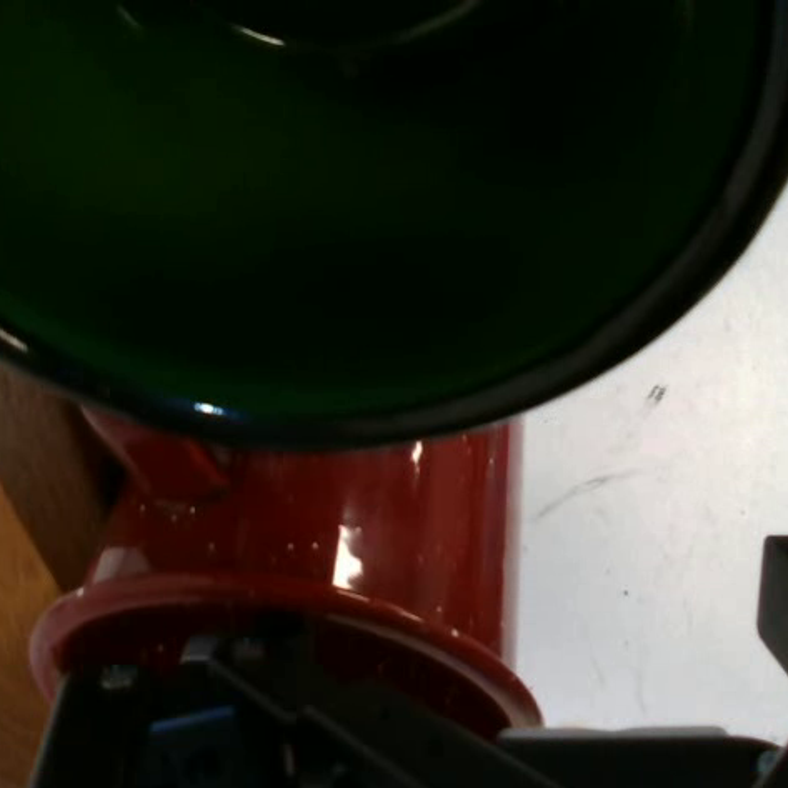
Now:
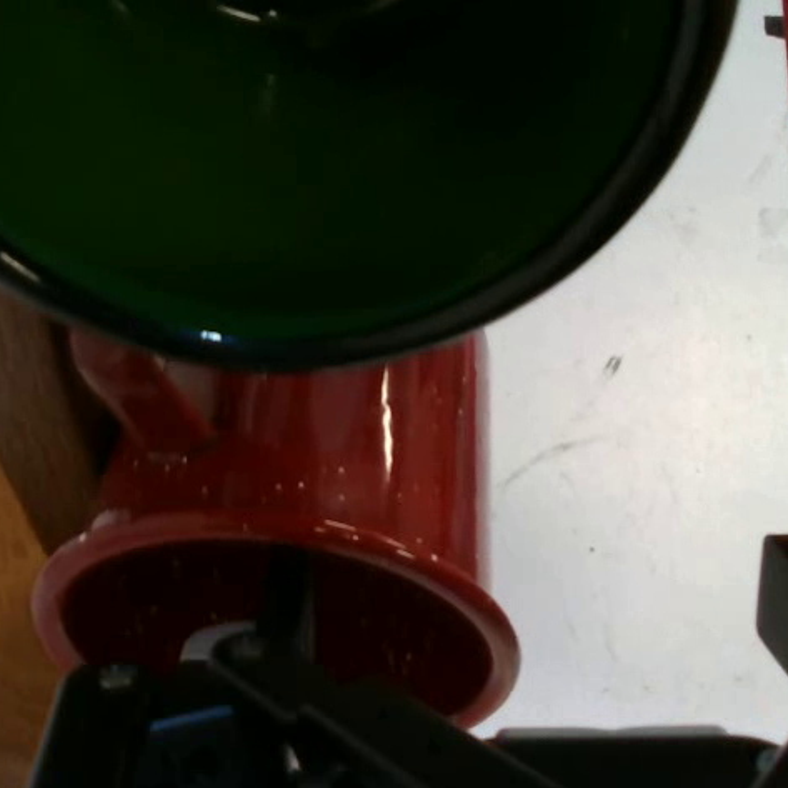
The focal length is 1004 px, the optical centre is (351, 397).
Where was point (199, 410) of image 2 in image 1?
[209, 457]
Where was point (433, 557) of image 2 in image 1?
[453, 631]
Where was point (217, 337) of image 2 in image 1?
[217, 416]
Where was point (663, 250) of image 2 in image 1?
hidden
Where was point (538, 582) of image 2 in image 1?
[568, 624]
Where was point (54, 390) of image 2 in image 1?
[58, 429]
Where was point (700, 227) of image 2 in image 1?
[755, 249]
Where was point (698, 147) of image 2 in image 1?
hidden
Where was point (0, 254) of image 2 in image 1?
out of view
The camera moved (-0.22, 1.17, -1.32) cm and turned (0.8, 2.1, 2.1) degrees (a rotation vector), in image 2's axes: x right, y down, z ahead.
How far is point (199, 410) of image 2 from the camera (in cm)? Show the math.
Match in image 1: (209, 457)
Lens distortion: small
With the camera's turn undone = (209, 457) rotated by (-0.8, -2.1, -2.1) degrees = (174, 477)
Shift in y = 477 − 410 = 67 px
Pixels from centre = 477 − 397 = 80 px
Depth = (focal length × move down − pixels from centre × move ahead) ÷ shift = (1004 × 1.17 − 80 × (-1.32)) ÷ 67 = (1174.68 − (-105.6)) ÷ 67 = 1280.28 ÷ 67 = 19.1 cm
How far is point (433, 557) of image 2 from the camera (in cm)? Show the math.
Match in image 1: (453, 631)
Lens distortion: small
With the camera's turn undone = (453, 631) rotated by (-0.8, -2.1, -2.1) degrees = (425, 642)
Shift in y = 642 − 557 = 85 px
Pixels from centre = 642 − 397 = 245 px
Depth = (focal length × move down − pixels from centre × move ahead) ÷ shift = (1004 × 1.17 − 245 × (-1.32)) ÷ 85 = (1174.68 − (-323.4)) ÷ 85 = 1498.08 ÷ 85 = 17.6 cm
